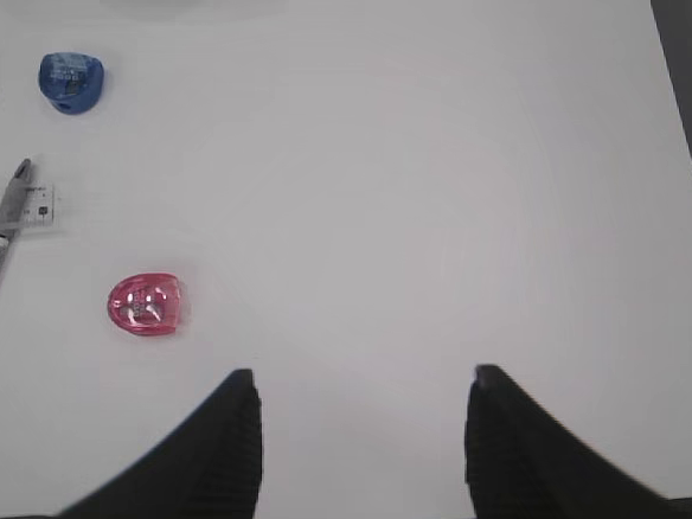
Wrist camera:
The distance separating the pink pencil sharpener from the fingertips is 27.0 centimeters.
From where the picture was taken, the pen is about 36.6 centimeters away.
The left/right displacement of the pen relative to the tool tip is 21.8 centimeters to the left.
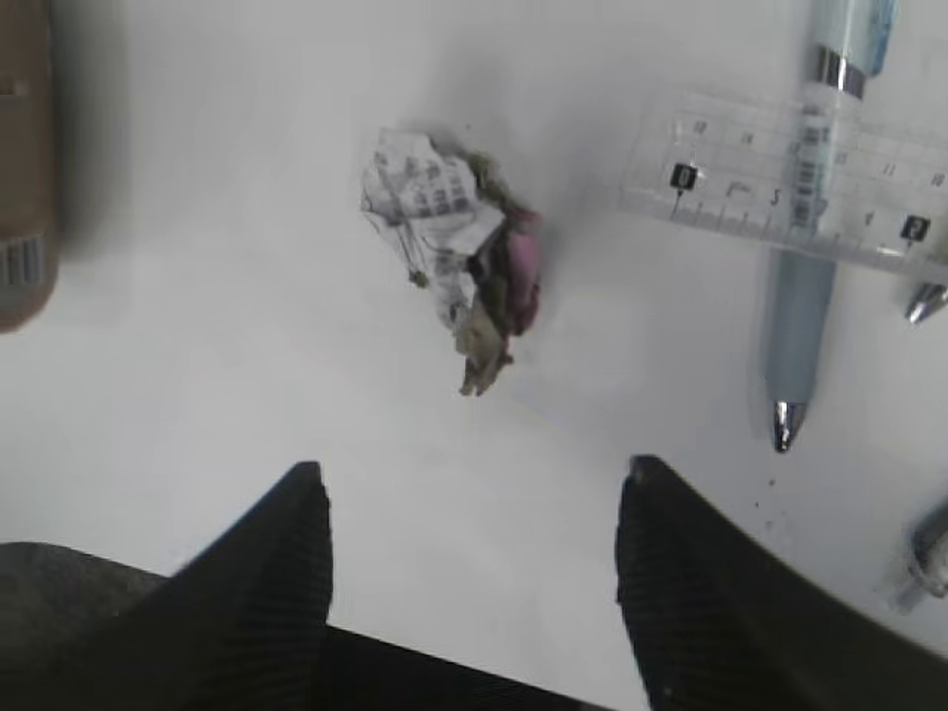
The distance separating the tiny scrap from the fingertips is 7.4 centimeters.
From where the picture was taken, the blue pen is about 14.7 centimeters away.
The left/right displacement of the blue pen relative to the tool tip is 7.8 centimeters to the right.
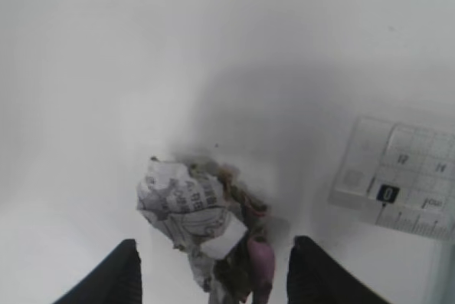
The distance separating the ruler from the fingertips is 5.9 centimeters.
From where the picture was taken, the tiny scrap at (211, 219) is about 11.9 centimeters away.
